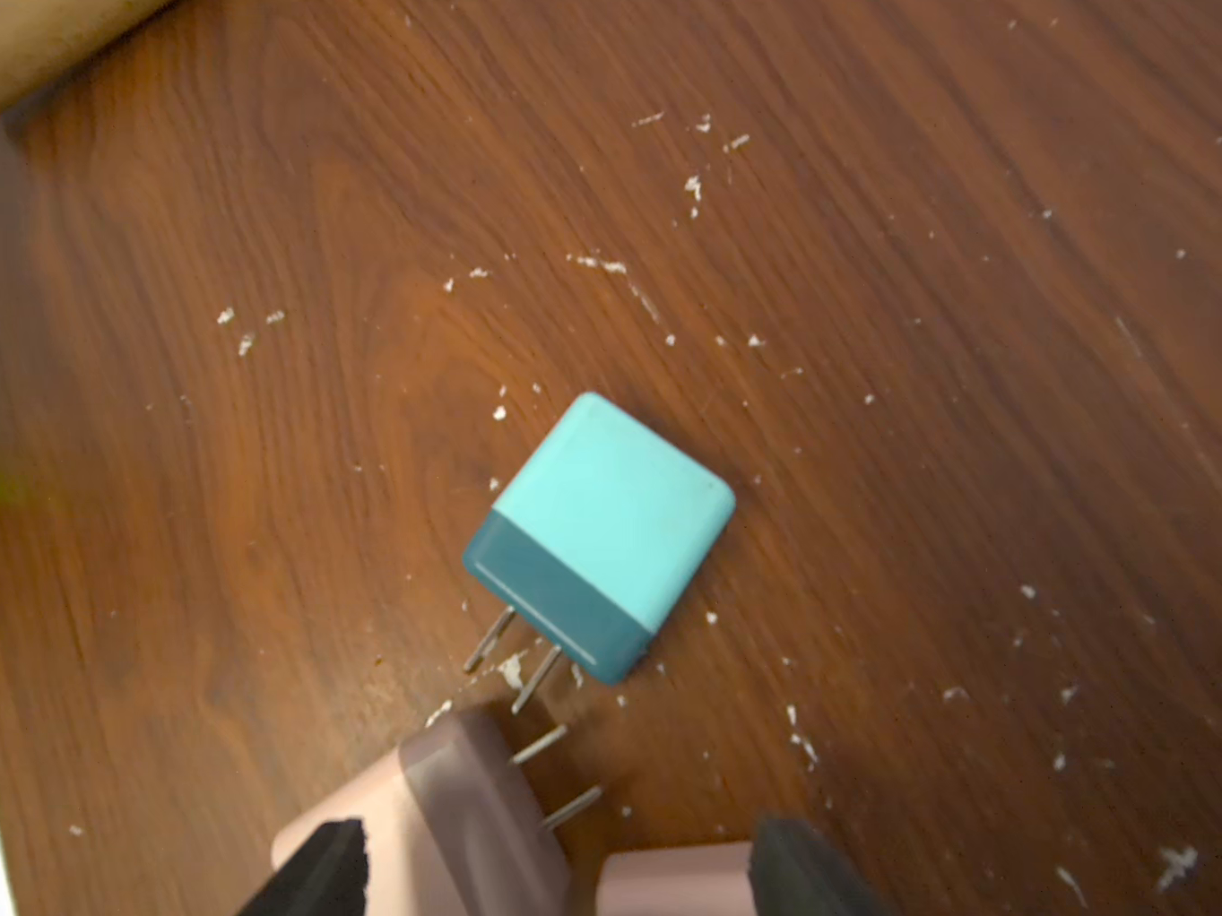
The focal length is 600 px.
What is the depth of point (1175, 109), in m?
0.151
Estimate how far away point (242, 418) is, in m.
0.168
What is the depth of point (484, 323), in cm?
16.4
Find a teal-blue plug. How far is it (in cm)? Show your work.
Position in the image: (605, 523)
Opposite edges: (491, 509), (662, 624)
Apparent span = sqrt((662 - 491)^2 + (624 - 509)^2) = 206 px
Real span: about 4.0 cm
Depth = focal length * real span / apparent span = 600 * 4.0 / 206 = 11.7 cm
